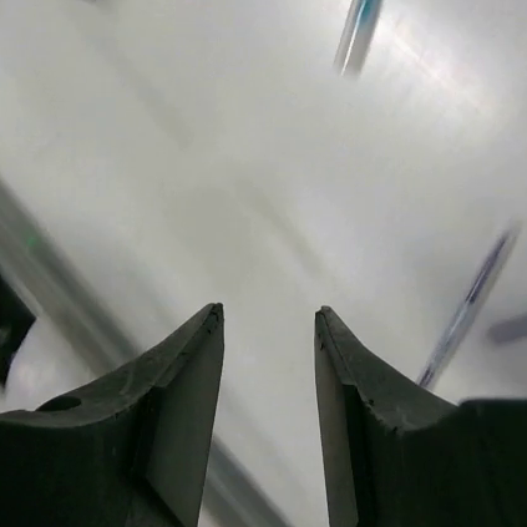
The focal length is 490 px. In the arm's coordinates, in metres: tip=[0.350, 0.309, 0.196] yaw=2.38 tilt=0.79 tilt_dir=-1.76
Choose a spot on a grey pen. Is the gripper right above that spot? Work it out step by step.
Grey pen: pixel (465, 315)
Going straight down, the gripper lands at: (417, 227)
Gap right in the picture ~ 0.032 m
Gap up in the picture ~ -0.052 m
Picture right, in the arm's axes = (cos(yaw), sin(yaw)) = (cos(2.38), sin(2.38)) = (-0.724, 0.690)
Picture up, in the arm's axes = (-sin(yaw), cos(yaw)) = (-0.690, -0.724)
Move = gap right * picture right + gap up * picture up = 0.032 * (-0.724, 0.690) + (-0.052) * (-0.690, -0.724) = (0.013, 0.060) m
Target = tip + move = (0.350, 0.309) + (0.013, 0.060) = (0.363, 0.369) m
Length of the move = sqrt(0.013**2 + 0.060**2) = 0.061 m
Lined up (within 0.02 m)? 0.061 >= 0.02, so no
